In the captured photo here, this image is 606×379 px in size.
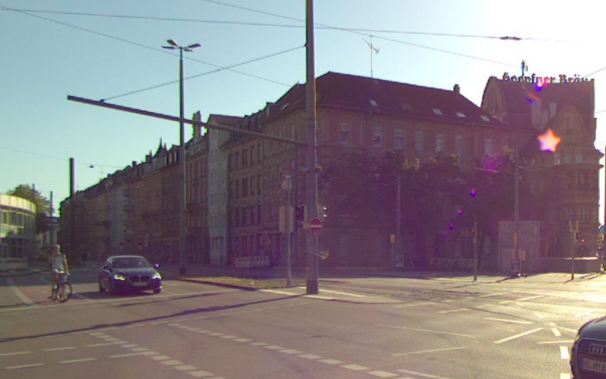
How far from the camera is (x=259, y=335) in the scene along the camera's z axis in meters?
13.8

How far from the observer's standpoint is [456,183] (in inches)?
2859

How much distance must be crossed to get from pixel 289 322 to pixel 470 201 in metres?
55.9

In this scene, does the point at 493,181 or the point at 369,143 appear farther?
the point at 369,143

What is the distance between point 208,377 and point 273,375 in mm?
790

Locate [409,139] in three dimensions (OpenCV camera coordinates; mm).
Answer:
(11268, -5110, 76360)

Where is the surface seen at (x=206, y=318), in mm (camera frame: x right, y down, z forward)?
(-2238, 2959, 17688)

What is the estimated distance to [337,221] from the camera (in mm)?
72147

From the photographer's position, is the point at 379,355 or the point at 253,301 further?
the point at 253,301

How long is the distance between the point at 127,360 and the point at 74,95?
14.5 metres

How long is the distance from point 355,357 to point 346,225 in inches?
2452

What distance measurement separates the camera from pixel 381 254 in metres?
74.3

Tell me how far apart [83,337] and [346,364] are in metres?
6.95

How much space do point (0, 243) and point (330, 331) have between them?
232 ft

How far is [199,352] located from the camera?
11.6 m

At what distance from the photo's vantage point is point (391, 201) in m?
64.4

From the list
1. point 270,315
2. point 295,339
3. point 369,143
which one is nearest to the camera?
point 295,339

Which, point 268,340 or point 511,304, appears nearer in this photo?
point 268,340

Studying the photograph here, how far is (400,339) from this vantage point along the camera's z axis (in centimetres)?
1243

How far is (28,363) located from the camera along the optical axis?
1117cm

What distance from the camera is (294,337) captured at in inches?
512

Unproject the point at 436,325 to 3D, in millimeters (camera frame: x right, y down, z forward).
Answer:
(2692, 2632, 14331)

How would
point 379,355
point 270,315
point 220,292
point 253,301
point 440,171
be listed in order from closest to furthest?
point 379,355 < point 270,315 < point 253,301 < point 220,292 < point 440,171
